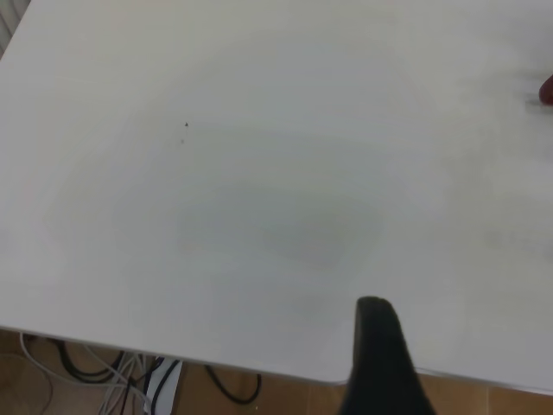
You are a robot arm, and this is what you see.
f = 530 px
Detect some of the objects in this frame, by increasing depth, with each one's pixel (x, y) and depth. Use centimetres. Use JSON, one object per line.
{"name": "white power strip", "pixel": [167, 395], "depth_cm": 150.6}
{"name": "black cable", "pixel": [71, 368], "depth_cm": 155.2}
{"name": "black cable", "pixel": [210, 371], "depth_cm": 155.2}
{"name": "black cable", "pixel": [157, 362], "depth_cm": 158.2}
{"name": "gray cable", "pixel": [141, 359], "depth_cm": 159.0}

